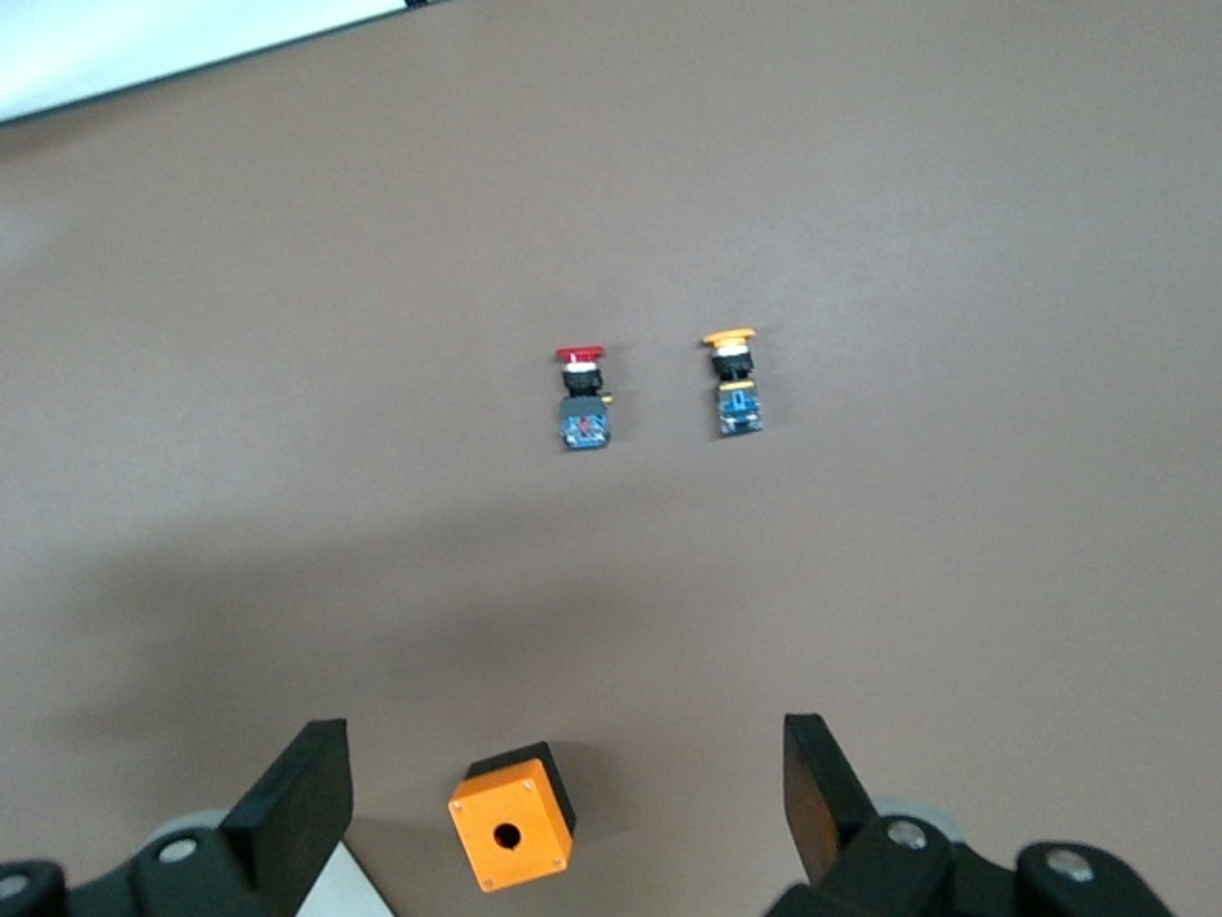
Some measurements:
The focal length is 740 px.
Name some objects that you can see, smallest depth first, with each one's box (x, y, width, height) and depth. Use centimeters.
blue toy with yellow top: [703, 327, 59, 109], 54.9 cm
orange and black cube: [449, 741, 126, 151], 56.4 cm

